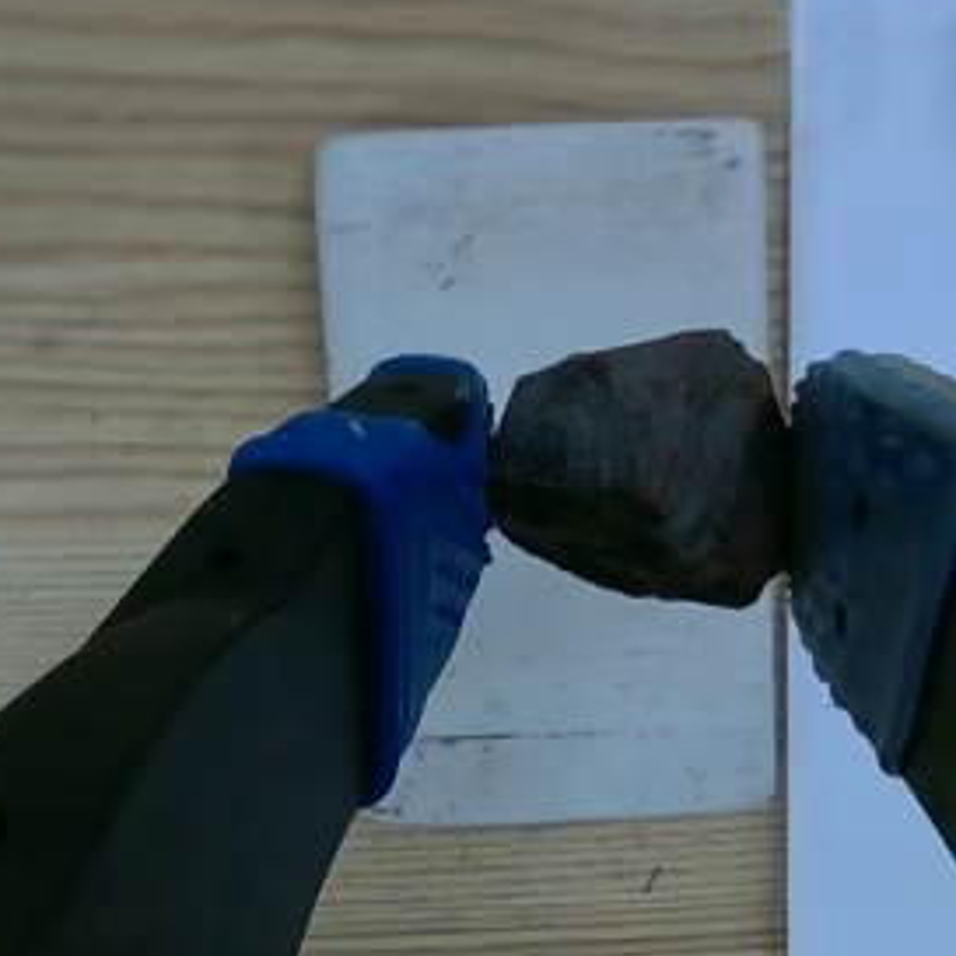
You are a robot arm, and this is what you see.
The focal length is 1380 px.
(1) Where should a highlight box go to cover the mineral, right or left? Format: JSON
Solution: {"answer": "right"}
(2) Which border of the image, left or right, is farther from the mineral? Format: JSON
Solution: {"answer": "left"}
